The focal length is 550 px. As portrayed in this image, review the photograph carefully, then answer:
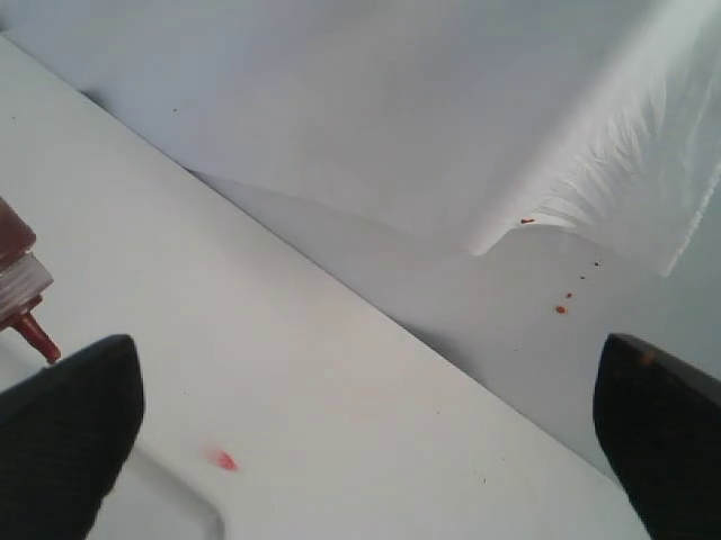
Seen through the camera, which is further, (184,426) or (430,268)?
(430,268)

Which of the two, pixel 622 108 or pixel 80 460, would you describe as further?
pixel 622 108

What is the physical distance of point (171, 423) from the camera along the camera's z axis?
43.9cm

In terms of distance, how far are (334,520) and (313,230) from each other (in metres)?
0.343

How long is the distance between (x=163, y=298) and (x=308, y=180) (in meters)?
0.213

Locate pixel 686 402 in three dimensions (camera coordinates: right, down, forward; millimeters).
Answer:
(53, 25, 91)

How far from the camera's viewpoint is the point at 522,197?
486 millimetres

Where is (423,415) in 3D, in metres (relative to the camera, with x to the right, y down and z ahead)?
(0.065, 0.174, 0.577)

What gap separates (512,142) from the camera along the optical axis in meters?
0.482

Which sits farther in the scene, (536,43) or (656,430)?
(536,43)

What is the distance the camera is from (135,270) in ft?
1.805

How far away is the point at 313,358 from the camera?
56.8 centimetres

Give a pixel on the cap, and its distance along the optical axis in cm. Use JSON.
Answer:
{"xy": [17, 282], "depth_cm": 28.3}

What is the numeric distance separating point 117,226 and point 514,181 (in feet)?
1.324

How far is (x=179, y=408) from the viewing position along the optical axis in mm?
452

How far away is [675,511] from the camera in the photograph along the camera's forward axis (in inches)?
3.71

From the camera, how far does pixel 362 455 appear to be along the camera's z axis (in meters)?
0.501

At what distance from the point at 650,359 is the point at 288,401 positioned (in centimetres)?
44.0
